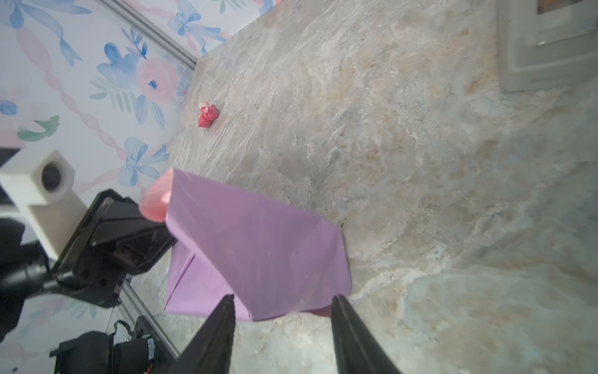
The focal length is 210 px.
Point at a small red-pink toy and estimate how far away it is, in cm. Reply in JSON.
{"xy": [208, 109], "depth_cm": 49.8}
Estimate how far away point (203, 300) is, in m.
0.175
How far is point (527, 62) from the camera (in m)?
0.165
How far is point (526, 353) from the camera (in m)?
0.147
